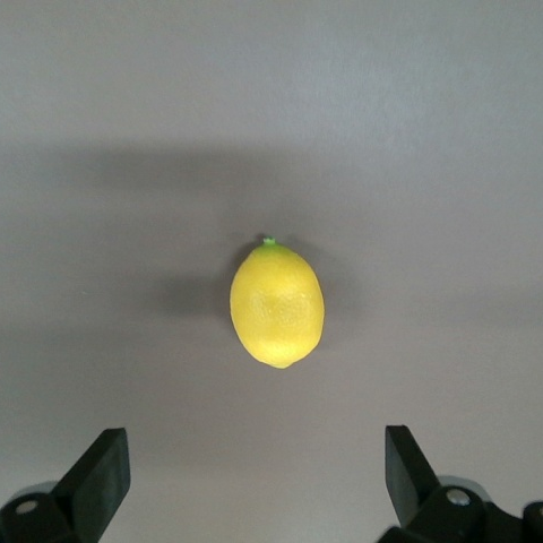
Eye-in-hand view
gripper aperture needed for the lemon? [millimeters] No need to be exact.
Around 73 mm.
Distance of the lemon from the lens? [millimeters] No need to be exact.
Around 278 mm.
